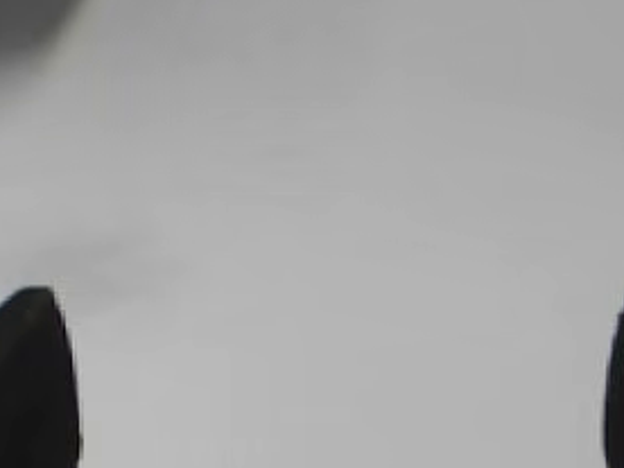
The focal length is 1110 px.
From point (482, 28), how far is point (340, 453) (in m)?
0.159

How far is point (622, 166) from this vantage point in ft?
1.153

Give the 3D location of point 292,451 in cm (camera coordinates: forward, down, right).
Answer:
(31.1, 5.9, -0.5)

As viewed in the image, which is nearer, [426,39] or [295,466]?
[295,466]

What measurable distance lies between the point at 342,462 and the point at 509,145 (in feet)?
0.384

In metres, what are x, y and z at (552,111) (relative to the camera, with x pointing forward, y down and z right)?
(0.363, -0.040, 0.080)

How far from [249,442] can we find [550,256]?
10.5 centimetres

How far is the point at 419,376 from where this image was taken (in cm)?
32.0

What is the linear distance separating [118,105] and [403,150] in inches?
3.80

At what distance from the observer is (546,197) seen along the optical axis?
0.347 meters

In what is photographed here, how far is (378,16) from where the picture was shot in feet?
1.268

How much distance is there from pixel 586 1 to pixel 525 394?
15.1cm

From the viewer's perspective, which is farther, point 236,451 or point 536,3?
point 536,3

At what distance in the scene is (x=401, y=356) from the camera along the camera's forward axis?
12.72 inches

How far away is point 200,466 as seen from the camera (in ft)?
1.016

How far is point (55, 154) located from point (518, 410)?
6.56 inches

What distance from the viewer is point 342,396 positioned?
1.042 ft

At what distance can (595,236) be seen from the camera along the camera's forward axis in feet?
1.114

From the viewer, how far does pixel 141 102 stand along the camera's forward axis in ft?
1.220

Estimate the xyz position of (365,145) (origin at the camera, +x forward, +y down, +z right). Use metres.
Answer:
(0.360, -0.029, 0.017)
